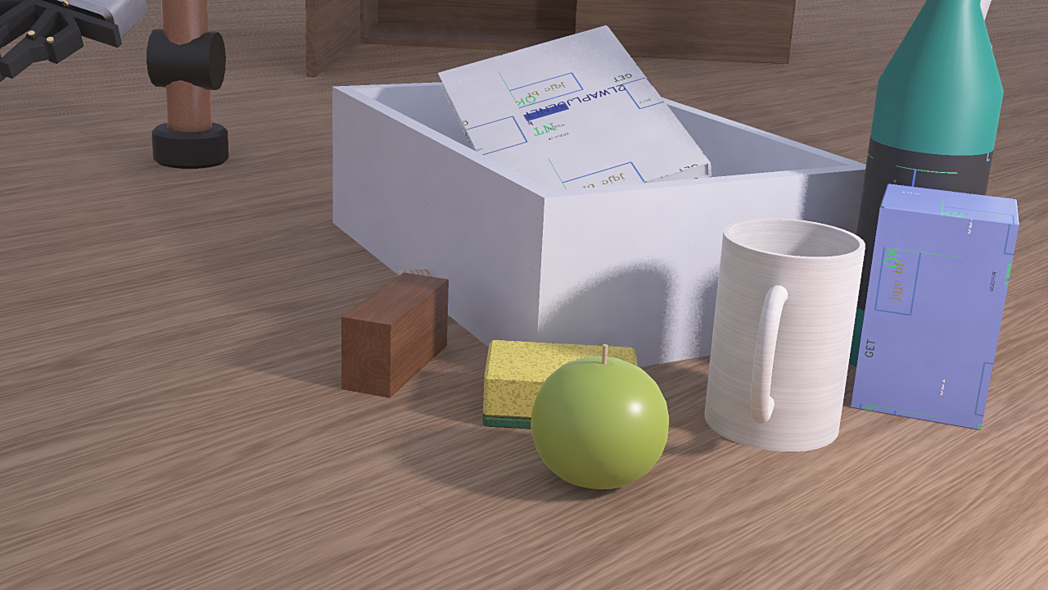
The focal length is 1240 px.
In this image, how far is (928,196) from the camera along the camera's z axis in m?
0.749

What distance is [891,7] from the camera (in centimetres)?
313.6

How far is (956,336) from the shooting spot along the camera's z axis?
72.8 centimetres

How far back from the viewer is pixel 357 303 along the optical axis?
0.899m

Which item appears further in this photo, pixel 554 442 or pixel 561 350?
pixel 561 350

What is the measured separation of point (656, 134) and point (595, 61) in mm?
118

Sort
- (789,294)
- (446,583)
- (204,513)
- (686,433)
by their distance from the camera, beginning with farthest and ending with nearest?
(686,433), (789,294), (204,513), (446,583)

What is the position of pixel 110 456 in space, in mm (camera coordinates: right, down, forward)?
(-219, 86, 658)

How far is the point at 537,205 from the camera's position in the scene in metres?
0.745

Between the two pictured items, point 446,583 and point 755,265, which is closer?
point 446,583

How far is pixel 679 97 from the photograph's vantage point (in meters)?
1.771

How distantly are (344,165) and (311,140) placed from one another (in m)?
0.366

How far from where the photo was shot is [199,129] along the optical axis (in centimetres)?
125.2

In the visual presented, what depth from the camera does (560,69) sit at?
986 millimetres

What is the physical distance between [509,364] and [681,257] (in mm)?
149

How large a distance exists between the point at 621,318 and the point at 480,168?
0.134 meters

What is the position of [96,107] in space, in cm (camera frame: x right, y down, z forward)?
(-52.1, -22.8, 151.2)
